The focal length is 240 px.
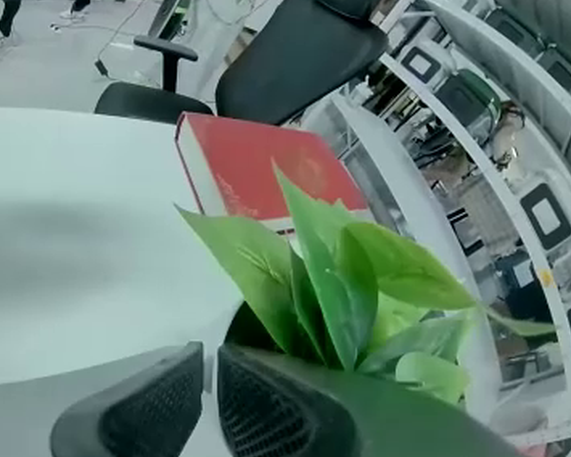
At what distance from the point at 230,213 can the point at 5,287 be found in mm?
215

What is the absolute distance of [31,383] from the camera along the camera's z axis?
9.4 cm

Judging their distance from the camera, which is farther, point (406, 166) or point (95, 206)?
point (406, 166)

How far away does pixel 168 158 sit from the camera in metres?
0.28

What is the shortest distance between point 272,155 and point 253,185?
0.08 meters

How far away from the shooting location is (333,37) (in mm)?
548

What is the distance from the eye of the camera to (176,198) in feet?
0.84

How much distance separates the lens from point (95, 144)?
22.2cm

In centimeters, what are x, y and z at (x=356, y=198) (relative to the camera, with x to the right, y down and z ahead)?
(11.5, -4.7, 40.3)

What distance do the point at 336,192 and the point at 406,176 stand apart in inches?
49.95

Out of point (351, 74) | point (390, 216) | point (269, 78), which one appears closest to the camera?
point (351, 74)

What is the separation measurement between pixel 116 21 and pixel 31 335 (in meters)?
3.55

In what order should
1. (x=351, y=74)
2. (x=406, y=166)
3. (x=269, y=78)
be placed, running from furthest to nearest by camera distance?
(x=406, y=166) → (x=269, y=78) → (x=351, y=74)

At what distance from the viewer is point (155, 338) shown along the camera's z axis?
0.572ft

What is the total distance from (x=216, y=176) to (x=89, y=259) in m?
0.15

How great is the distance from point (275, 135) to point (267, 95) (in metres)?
0.39

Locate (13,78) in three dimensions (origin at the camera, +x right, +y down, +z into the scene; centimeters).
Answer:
(-188.4, -116.9, 86.9)

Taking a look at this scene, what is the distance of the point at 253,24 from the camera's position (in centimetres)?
362.9

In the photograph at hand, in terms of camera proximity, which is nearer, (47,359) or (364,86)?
(47,359)

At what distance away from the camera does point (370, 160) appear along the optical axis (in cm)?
202.3

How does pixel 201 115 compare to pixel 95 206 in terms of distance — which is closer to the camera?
pixel 95 206

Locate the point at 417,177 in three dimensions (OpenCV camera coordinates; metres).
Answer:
(0.863, -0.316, 1.568)

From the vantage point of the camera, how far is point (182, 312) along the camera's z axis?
7.90 inches
